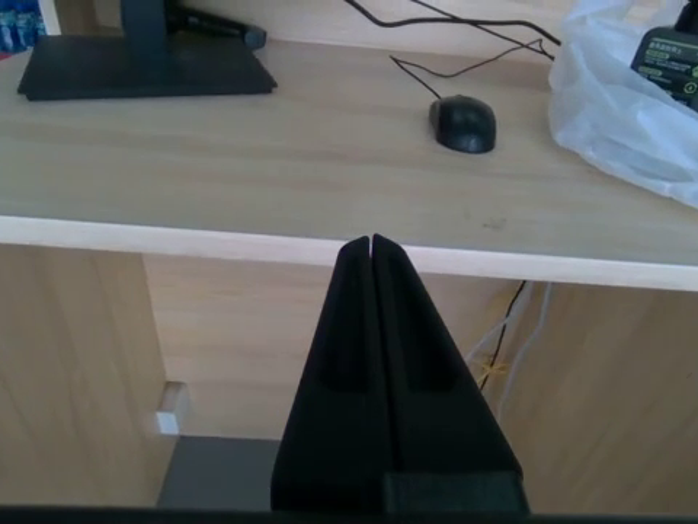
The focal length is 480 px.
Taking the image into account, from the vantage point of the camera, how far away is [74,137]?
0.365 m

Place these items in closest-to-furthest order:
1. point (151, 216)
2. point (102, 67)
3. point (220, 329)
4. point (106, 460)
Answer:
point (151, 216) → point (102, 67) → point (106, 460) → point (220, 329)

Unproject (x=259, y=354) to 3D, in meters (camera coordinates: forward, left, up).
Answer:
(1.011, 0.195, -0.201)

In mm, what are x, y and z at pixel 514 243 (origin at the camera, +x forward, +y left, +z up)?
(299, -102, 11)

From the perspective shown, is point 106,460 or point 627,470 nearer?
point 627,470

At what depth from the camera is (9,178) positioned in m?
0.308

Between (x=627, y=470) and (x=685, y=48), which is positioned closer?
(x=685, y=48)

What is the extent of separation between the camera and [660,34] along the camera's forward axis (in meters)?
0.390

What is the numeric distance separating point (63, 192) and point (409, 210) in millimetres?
226

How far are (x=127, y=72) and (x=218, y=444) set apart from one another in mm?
949

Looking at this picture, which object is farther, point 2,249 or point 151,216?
point 2,249

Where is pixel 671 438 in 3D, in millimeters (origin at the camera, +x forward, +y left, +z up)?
(574, -385, -212)

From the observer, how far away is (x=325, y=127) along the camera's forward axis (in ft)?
1.388

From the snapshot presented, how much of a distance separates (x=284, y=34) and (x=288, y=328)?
1.790 feet

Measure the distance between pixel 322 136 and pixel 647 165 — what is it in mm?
255

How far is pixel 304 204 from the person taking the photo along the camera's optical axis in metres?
0.315

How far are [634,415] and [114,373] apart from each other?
0.766 metres

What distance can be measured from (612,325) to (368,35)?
0.529m

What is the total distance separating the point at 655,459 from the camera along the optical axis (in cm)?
59.8

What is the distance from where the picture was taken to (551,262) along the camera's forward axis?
29.3 centimetres

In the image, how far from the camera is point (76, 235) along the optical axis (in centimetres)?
28.6

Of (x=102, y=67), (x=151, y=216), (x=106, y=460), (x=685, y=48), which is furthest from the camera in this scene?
(x=106, y=460)

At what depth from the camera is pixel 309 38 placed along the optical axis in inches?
25.71
